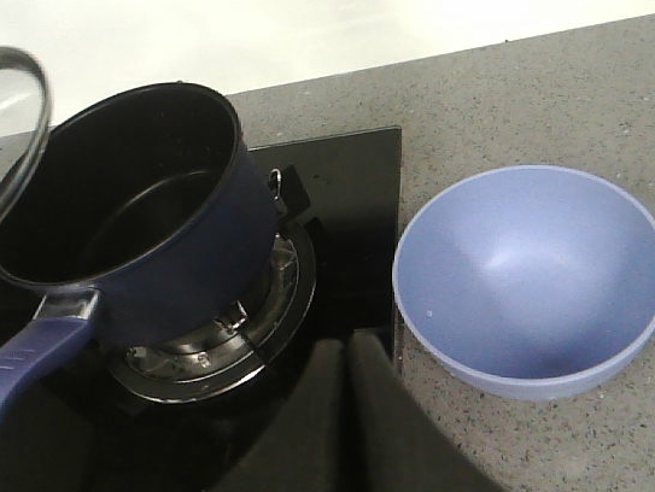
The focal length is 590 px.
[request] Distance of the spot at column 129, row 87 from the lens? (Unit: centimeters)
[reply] 65 cm.
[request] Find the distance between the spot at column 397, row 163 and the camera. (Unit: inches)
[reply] 20 in.
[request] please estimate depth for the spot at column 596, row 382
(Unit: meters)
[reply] 0.30 m.
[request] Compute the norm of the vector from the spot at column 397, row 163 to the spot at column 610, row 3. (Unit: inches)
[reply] 10 in.
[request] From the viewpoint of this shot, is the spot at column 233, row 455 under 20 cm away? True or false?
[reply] False.
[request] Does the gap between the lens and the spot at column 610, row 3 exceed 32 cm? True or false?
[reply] True.
